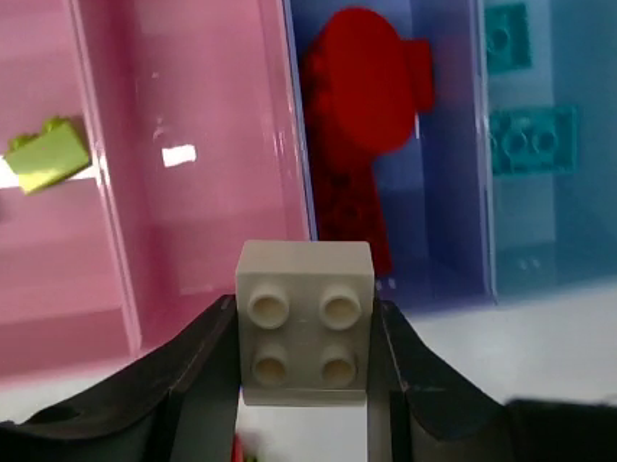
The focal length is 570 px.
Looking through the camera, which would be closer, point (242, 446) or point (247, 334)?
point (247, 334)

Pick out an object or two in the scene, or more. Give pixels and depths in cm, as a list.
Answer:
- whitish brick (304, 314): 13.5 cm
- unfilled pink bin (182, 71): 27.3 cm

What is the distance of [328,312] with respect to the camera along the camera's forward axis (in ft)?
0.441

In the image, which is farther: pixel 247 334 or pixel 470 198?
pixel 470 198

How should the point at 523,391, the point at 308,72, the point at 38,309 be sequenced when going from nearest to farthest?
the point at 308,72 < the point at 38,309 < the point at 523,391

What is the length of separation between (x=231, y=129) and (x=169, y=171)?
0.120 feet

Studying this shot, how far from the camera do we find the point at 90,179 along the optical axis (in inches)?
10.89

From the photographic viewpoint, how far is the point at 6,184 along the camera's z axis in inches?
10.69

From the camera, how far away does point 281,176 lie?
28.1 cm

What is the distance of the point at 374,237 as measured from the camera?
0.277 metres

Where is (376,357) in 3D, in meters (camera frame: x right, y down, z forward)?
(0.012, 0.022, 0.099)

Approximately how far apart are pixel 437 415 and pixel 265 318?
67mm

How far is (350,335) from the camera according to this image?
0.447 ft

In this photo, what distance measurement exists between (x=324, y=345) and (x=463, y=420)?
2.72 inches

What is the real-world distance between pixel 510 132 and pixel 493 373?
141 mm

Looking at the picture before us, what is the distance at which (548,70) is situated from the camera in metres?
0.296

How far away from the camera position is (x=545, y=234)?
313 millimetres

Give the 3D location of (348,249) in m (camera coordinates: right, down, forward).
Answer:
(0.010, 0.005, 0.144)
